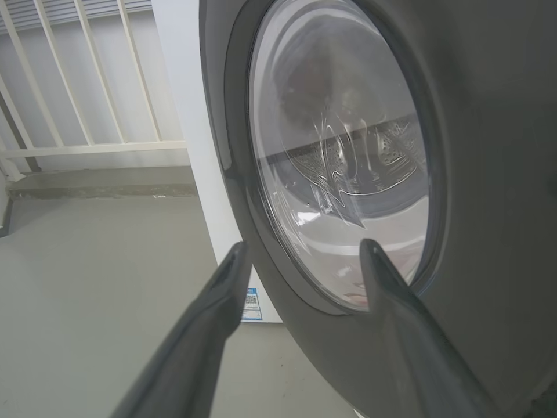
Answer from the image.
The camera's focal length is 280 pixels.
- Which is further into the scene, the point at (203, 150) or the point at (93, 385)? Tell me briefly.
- The point at (93, 385), by depth.
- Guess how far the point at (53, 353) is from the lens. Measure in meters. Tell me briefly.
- It's 0.717 meters away.
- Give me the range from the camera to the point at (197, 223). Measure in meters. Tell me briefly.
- Somewhere near 1.207 meters.
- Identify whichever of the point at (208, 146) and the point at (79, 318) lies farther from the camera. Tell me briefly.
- The point at (79, 318) is the farther one.
